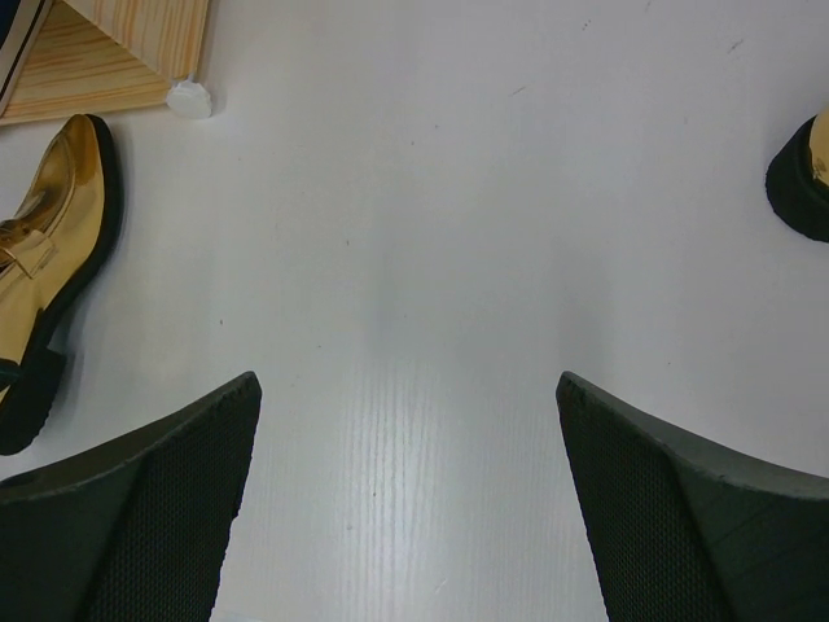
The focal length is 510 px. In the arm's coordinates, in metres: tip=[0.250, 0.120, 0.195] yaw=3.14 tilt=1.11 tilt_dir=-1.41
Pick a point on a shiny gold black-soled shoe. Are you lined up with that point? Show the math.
Shiny gold black-soled shoe: pixel (58, 239)
Where the gripper would land if lowered vertically: (498, 404)
Offset right in the picture ≈ -0.331 m
Offset up in the picture ≈ 0.133 m
Picture right, in the arm's axes = (cos(yaw), sin(yaw)) = (cos(3.14), sin(3.14)) = (-1.000, 0.002)
Picture up, in the arm's axes = (-sin(yaw), cos(yaw)) = (-0.002, -1.000)
Move = offset right · picture right + offset up · picture up = -0.331 · (-1.000, 0.002) + 0.133 · (-0.002, -1.000) = (0.331, -0.134) m
Target = tip + move = (0.250, 0.120) + (0.331, -0.134) = (0.581, -0.014) m
Distance to move = √(0.331² + (-0.134)²) = 0.357 m
Lined up (within 0.02 m)? 0.357 ≥ 0.02, so no
